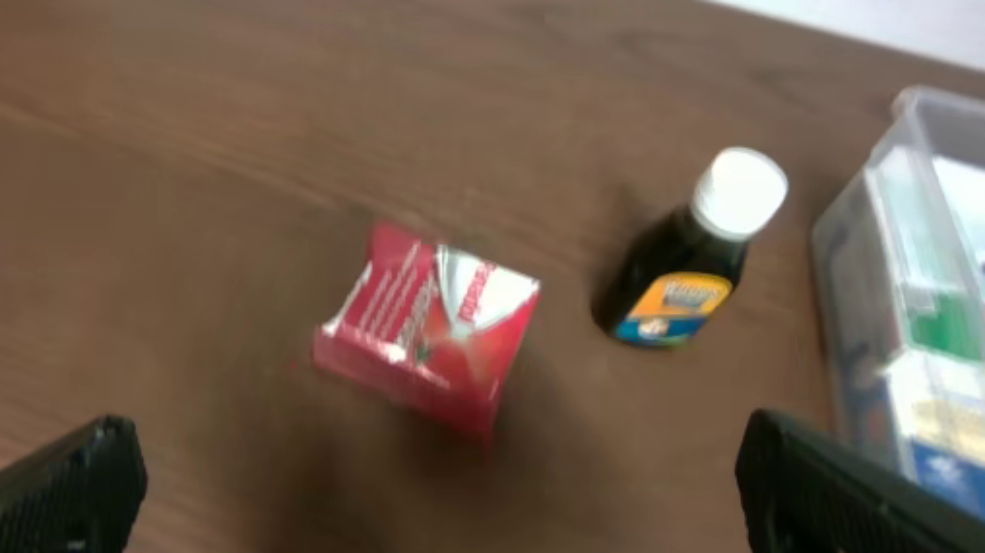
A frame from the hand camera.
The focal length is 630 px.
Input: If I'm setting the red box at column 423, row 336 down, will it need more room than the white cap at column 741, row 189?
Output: yes
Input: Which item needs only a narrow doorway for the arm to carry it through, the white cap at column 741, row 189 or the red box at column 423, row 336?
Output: the white cap
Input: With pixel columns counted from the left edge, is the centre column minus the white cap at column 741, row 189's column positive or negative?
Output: negative
